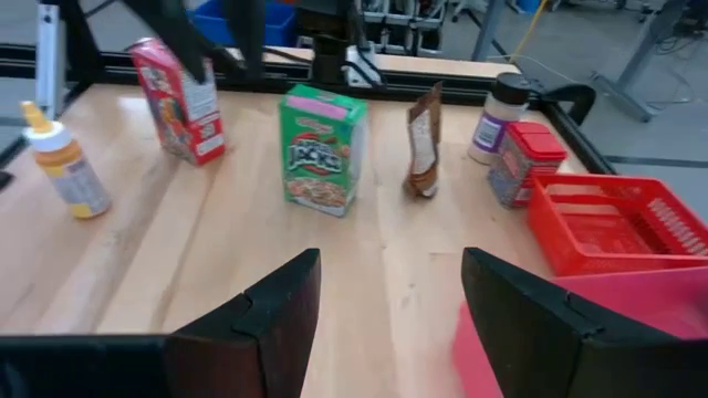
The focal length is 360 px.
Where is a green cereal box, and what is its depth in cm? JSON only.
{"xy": [322, 149], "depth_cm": 33.6}
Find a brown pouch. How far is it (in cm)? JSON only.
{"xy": [423, 142], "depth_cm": 37.1}
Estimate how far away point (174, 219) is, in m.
0.367
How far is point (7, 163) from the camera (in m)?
0.402
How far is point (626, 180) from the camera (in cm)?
39.4
